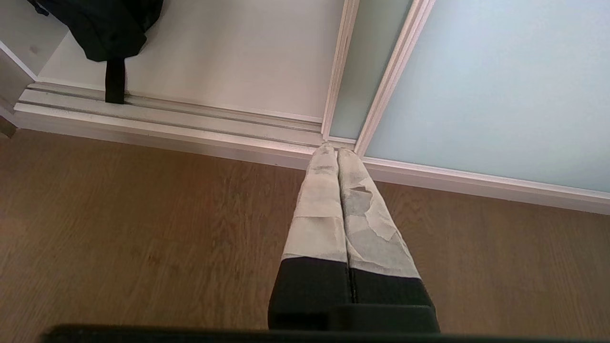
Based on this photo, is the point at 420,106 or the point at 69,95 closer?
the point at 420,106

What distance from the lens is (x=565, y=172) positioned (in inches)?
25.82

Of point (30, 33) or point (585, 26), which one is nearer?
point (585, 26)

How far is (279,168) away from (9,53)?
0.638 metres

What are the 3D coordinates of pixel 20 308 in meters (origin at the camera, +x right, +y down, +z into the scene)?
(-0.551, 0.259, 0.583)

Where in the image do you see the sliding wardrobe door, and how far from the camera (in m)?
(501, 95), 0.482 m

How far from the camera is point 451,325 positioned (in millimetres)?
642

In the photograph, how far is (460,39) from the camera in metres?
0.403

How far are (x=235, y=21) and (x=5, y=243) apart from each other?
74.5 centimetres

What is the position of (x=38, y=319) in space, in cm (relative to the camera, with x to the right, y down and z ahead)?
(-51.3, 27.7, 57.9)

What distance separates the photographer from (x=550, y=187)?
0.718 metres

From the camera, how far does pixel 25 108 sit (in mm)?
696

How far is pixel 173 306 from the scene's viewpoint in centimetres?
60.8

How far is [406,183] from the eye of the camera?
757mm

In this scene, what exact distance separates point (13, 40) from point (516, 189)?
46.72 inches

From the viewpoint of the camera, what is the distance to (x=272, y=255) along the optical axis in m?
0.667

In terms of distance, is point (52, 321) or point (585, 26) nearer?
point (585, 26)

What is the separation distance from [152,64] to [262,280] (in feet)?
1.957
